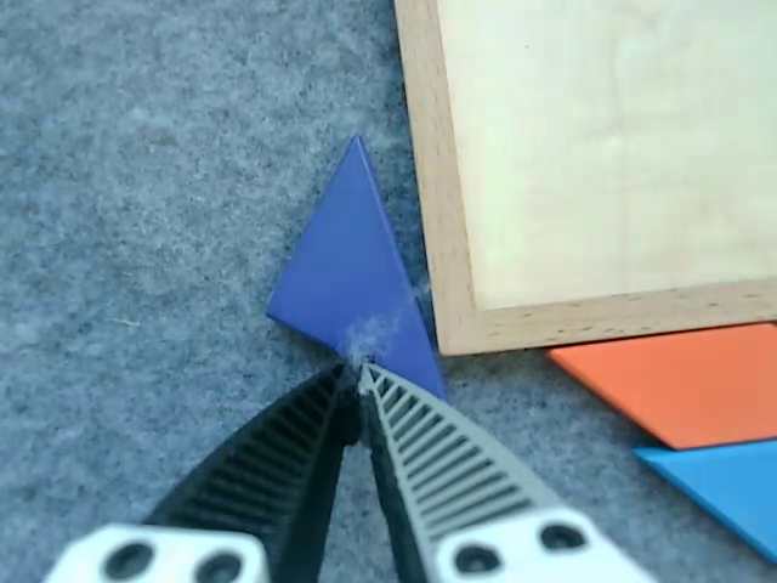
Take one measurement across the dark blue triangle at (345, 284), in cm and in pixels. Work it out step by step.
Real size ~ 3.2 cm
Endpoints: (267, 311), (403, 265)
Size in the image = sqrt((403 - 267)**2 + (311 - 265)**2) = 144 px
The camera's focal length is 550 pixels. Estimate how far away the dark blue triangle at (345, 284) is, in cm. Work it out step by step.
Depth = focal length * real size / size in the image = 550 * 3.2 / 144 = 12.2 cm
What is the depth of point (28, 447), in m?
0.132
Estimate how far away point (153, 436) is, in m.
0.130
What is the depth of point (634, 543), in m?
0.122
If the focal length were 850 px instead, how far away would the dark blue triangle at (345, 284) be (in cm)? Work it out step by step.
Depth = focal length * real size / size in the image = 850 * 3.2 / 144 = 18.9 cm
